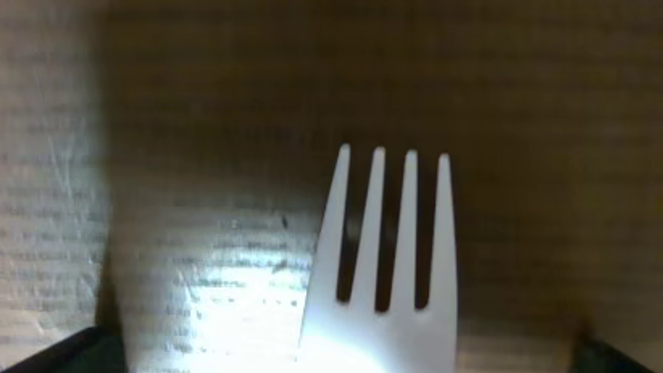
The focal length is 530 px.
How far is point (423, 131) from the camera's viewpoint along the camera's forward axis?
8.2cm

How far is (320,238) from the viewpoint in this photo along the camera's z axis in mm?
87

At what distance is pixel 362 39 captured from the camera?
7.7cm

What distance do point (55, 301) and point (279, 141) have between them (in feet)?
0.17

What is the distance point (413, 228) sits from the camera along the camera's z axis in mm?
85

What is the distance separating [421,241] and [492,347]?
0.03 metres

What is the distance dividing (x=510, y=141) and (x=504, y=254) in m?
0.02

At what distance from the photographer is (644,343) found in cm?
9.4

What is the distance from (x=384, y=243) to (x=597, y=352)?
4.0cm

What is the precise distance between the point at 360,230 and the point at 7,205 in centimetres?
6.0

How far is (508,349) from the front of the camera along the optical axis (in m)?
0.10

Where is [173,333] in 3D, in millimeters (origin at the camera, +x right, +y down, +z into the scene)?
(-29, 27, 97)

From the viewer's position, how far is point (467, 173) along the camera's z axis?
84 mm

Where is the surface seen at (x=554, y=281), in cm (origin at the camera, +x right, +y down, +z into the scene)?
(3.9, 1.7, 9.0)

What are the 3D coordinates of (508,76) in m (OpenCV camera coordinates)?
(0.027, -0.017, 0.078)

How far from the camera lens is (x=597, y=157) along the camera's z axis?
0.08 m

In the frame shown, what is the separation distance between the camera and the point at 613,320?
0.09 metres

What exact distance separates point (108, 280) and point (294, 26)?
2.18 inches
